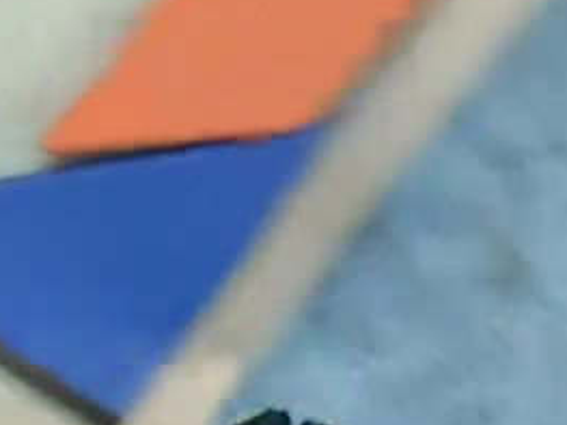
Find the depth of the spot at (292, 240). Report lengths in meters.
Somewhere near 0.131 meters.
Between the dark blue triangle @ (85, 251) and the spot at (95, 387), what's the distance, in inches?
0.7 inches
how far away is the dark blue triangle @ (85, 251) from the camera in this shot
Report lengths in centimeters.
That's 13.1 centimeters.
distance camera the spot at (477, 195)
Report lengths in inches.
Looks like 5.3 inches.
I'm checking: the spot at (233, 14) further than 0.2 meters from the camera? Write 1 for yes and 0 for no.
0
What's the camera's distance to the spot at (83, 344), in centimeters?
Roughly 13.3 centimeters.
